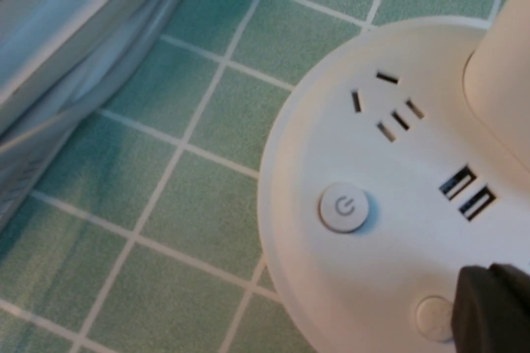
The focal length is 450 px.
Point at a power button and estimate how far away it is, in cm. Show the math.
Pixel: (344, 205)
Opposite edges: (319, 207), (368, 207)
Size in pixels = 368 - 319 = 49 px
Real size ≈ 1.5 cm
Distance = focal length · real size / size in pixels = 450 · 1.5 / 49 = 13.8 cm
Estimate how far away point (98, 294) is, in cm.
15.7
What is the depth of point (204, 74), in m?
0.177
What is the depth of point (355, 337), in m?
0.129
